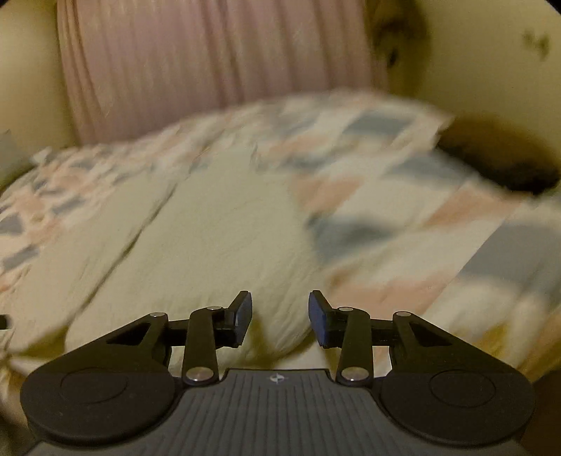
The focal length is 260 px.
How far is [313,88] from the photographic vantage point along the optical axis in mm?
1758

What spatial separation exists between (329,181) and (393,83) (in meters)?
1.92

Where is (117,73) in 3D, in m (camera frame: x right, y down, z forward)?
(-1.279, -1.301, 1.475)

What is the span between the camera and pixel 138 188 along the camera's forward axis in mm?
552

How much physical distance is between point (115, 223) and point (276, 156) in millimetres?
364

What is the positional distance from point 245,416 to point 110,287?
0.24 meters

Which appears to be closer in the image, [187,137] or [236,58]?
[187,137]

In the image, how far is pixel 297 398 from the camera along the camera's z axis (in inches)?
1.97

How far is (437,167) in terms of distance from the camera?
1.285 feet

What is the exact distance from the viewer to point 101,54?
1.33 metres

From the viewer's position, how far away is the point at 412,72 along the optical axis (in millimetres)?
1642

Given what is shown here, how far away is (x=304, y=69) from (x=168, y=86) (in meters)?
1.04

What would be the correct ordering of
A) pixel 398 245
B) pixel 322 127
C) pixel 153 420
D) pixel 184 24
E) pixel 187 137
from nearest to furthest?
pixel 153 420, pixel 398 245, pixel 322 127, pixel 187 137, pixel 184 24

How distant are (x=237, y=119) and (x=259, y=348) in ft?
3.40

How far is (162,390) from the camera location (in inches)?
1.88

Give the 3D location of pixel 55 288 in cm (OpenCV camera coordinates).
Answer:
(-29.7, 6.7, 25.0)

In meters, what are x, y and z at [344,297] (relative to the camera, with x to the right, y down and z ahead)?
(0.056, 0.051, 0.213)

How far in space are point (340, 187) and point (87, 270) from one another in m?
0.38

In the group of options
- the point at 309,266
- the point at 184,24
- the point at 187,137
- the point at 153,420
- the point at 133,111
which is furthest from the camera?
the point at 133,111

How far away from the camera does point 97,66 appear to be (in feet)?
4.53

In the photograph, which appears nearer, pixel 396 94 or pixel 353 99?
pixel 353 99

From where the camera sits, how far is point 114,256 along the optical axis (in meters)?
0.29
